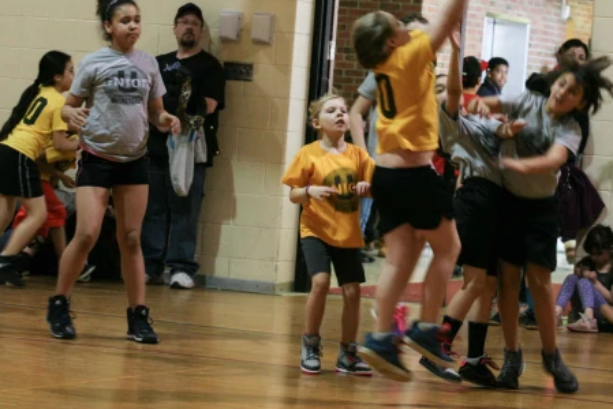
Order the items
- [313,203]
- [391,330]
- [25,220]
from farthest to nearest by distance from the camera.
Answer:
[25,220] → [313,203] → [391,330]

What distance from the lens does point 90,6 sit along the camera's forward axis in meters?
9.83

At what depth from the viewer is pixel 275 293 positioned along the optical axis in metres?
9.56

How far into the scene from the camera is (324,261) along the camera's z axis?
5.95m

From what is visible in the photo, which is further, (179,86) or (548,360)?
(179,86)

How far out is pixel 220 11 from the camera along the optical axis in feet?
31.3

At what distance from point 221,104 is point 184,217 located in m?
0.83

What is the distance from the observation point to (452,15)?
488 cm

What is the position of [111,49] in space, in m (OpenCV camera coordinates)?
(-0.91, -0.73, 6.38)

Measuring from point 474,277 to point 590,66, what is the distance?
1.08 meters

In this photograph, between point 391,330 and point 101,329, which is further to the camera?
point 101,329

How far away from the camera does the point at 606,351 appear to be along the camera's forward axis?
7.46 m

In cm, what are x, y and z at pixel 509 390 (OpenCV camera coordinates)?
(86, 79, 571)

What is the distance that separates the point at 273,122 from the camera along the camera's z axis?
31.1 ft

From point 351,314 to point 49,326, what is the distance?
163 centimetres

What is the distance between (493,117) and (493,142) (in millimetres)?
102

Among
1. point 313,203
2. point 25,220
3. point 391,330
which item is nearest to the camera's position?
point 391,330

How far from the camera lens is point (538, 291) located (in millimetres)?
5582

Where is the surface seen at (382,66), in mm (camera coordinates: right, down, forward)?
(286, -519, 5052)

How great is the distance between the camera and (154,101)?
651 centimetres

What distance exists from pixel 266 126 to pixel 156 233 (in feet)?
3.54

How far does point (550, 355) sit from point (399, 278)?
89cm

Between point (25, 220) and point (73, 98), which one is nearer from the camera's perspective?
point (73, 98)
